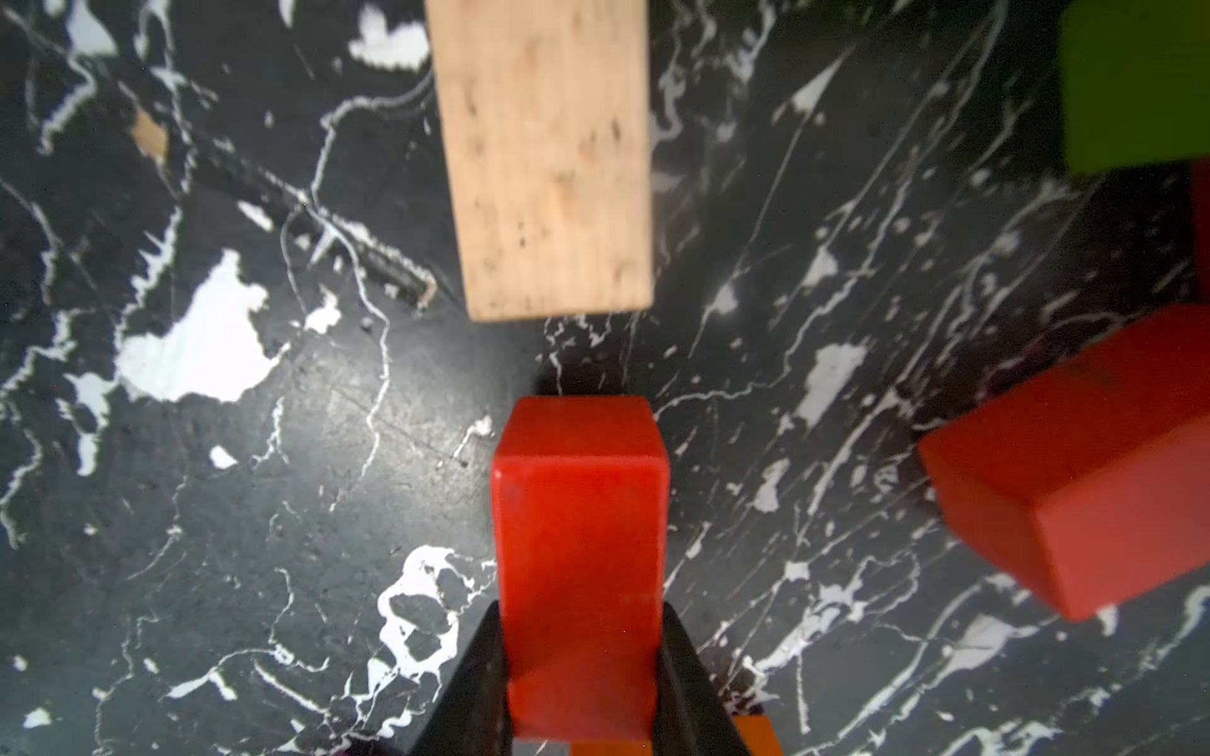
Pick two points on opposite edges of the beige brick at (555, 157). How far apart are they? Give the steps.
True size ≈ 3.1 cm
Edge pixels: (446, 161), (650, 155)
Size in pixels = √((650 - 446)² + (161 - 155)²) = 204 px
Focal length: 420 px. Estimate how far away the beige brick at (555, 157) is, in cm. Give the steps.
Distance = focal length × true size / size in pixels = 420 × 3.1 / 204 = 6.4 cm
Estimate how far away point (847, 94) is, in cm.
8.6
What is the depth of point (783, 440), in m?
0.106
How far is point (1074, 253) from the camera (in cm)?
9.5
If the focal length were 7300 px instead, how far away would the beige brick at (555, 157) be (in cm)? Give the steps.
Distance = focal length × true size / size in pixels = 7300 × 3.1 / 204 = 110.9 cm
